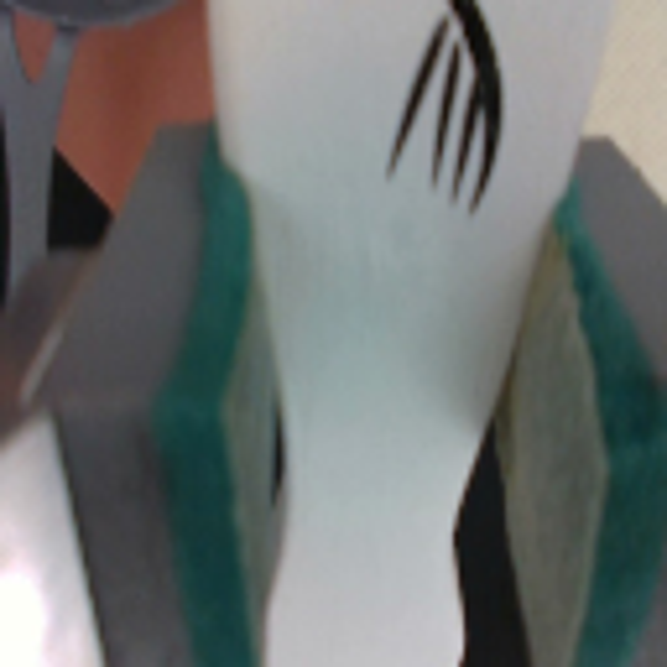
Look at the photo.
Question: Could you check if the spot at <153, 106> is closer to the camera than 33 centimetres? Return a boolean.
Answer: true

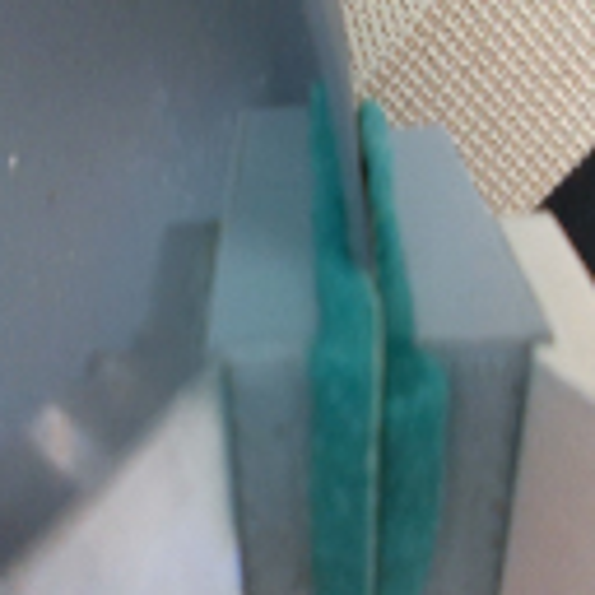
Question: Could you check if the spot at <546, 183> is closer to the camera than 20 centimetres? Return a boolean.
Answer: true

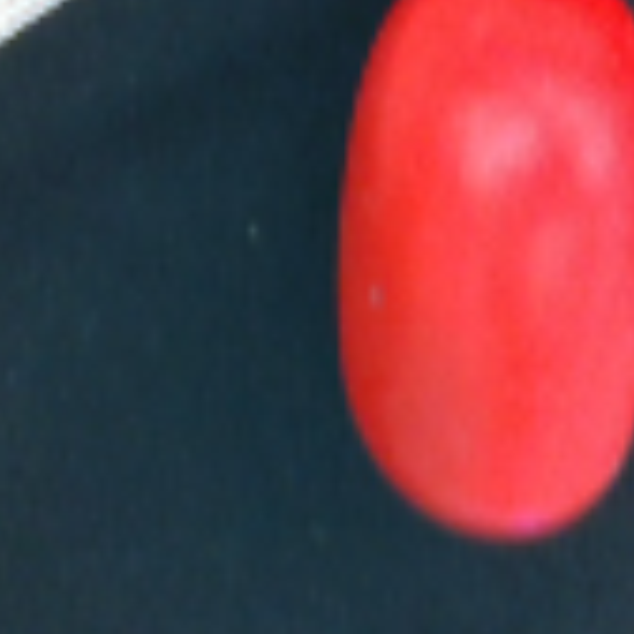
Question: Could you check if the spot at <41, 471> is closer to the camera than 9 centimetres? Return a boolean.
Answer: false

